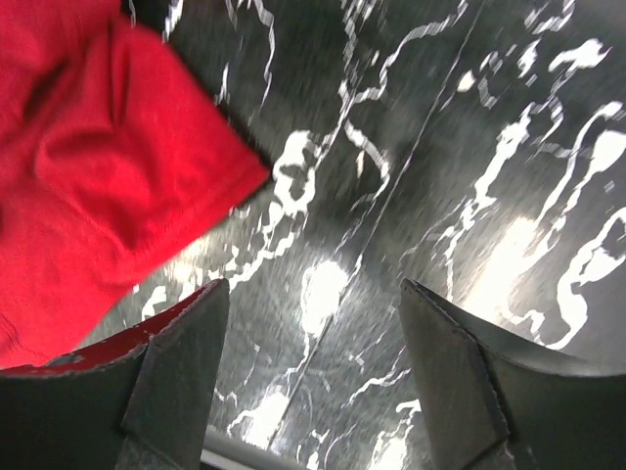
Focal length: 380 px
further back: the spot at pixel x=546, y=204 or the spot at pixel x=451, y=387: spot at pixel x=546, y=204
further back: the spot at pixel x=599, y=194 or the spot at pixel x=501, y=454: spot at pixel x=599, y=194
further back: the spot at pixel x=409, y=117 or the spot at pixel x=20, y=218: spot at pixel x=20, y=218
